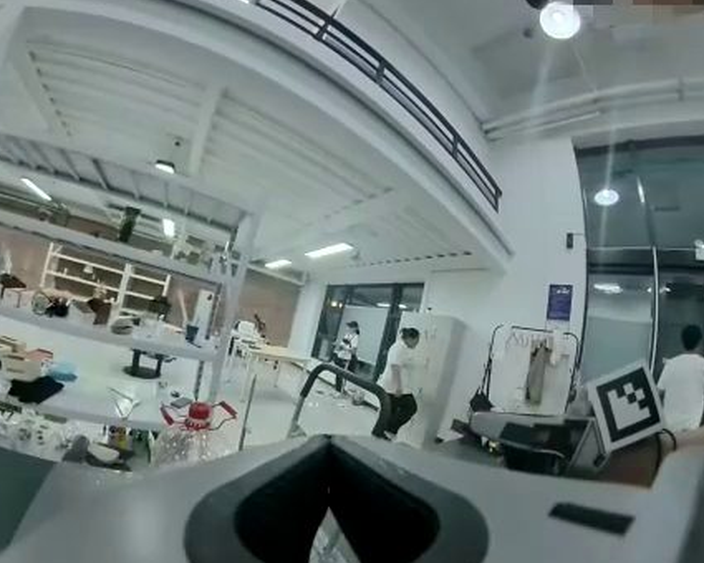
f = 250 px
The z-distance from the camera to the jug seen at (189, 423) is 1.8ft.
The depth of the point at (166, 348) is 3.3ft.
The distance of the point at (108, 447) from the jug seen at (189, 423) is about 4.0ft.
Of the point at (325, 424) and the point at (272, 426), the shallower in depth is the point at (272, 426).
Looking through the camera, the point at (108, 447) is about 2.9ft away.
The camera is separated from the point at (507, 196) by 12.0ft.
Looking at the point at (537, 351) and the point at (366, 118), what sits nearer the lens is the point at (366, 118).
The 3D distance between the point at (166, 348) and the point at (325, 424) comes to 8.8ft.
